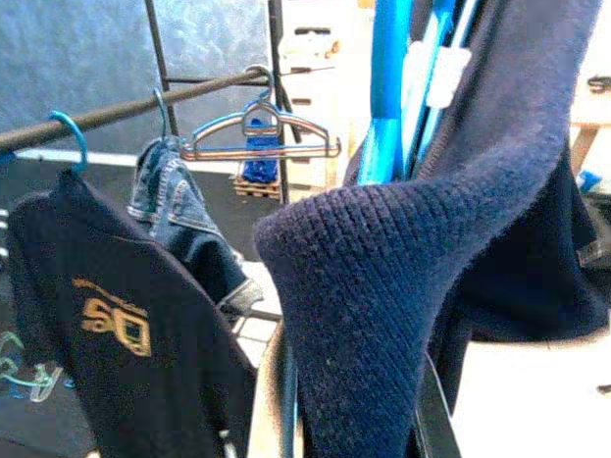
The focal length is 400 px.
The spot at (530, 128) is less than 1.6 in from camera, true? nope
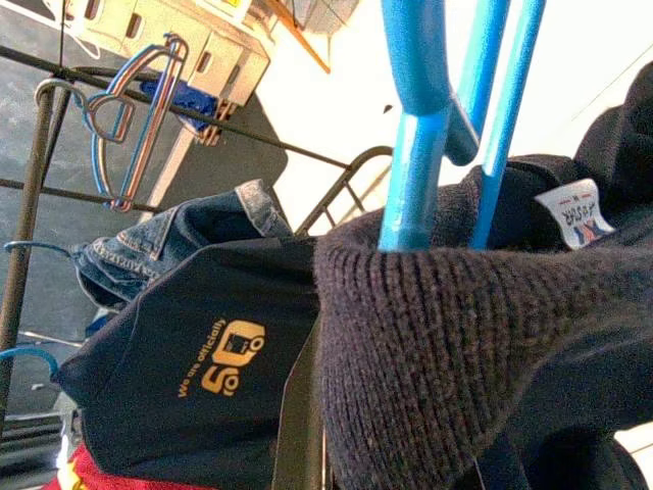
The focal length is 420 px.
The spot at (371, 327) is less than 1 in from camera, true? nope
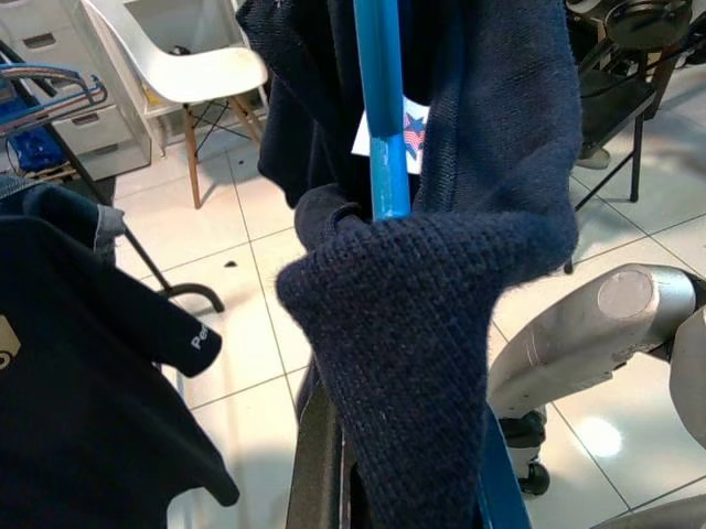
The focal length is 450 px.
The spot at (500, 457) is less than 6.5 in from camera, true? yep
